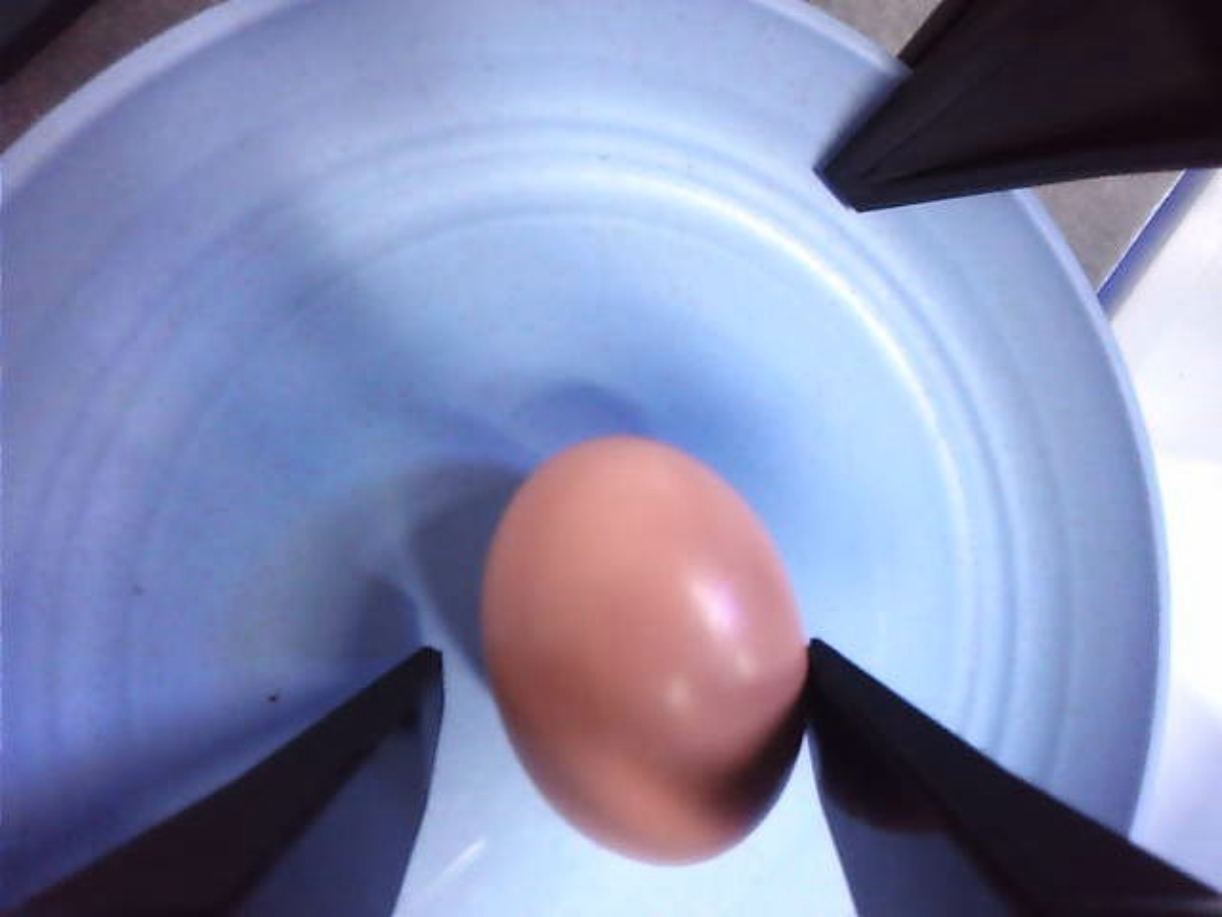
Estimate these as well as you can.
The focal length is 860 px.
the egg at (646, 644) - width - 4 centimeters
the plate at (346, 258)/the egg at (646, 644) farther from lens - the plate
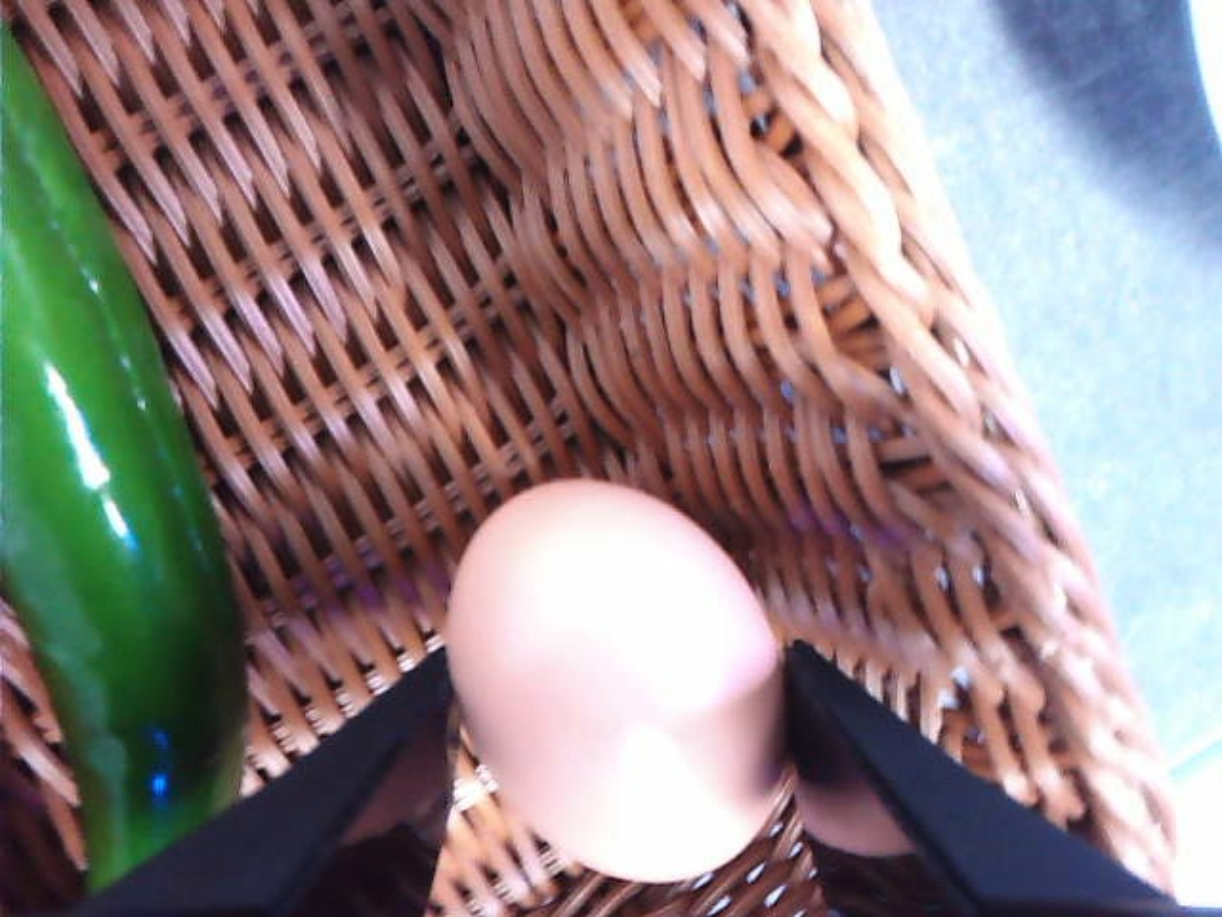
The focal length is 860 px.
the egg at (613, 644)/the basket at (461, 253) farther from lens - the basket
